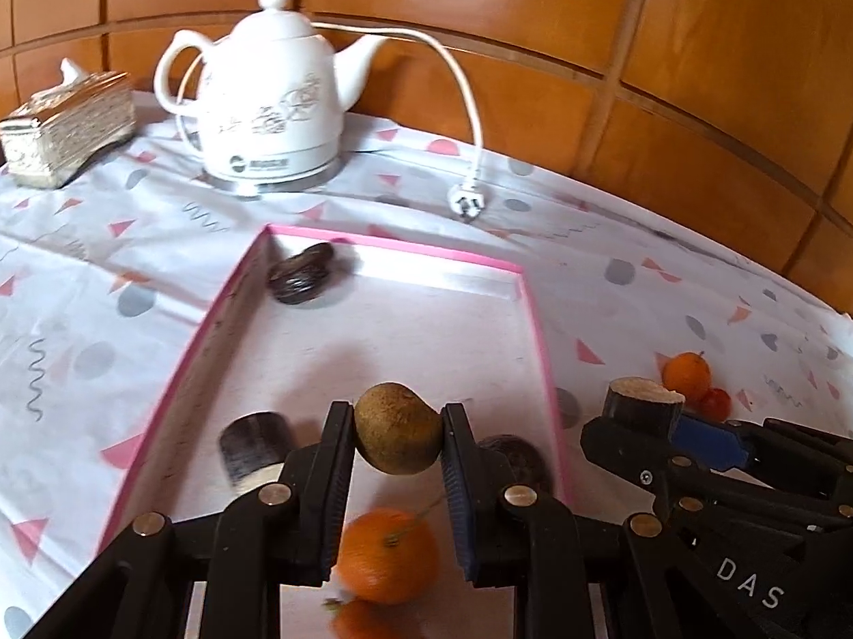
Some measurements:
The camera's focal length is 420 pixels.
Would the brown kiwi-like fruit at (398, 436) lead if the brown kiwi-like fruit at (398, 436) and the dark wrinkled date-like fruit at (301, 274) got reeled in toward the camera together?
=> yes
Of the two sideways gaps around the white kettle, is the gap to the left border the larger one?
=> no
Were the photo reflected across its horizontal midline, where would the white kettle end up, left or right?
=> left
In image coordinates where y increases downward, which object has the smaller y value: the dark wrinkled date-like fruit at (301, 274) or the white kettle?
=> the white kettle
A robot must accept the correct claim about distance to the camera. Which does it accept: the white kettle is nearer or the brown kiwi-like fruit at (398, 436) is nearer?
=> the brown kiwi-like fruit is nearer
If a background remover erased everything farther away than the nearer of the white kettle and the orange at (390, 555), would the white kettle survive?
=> no
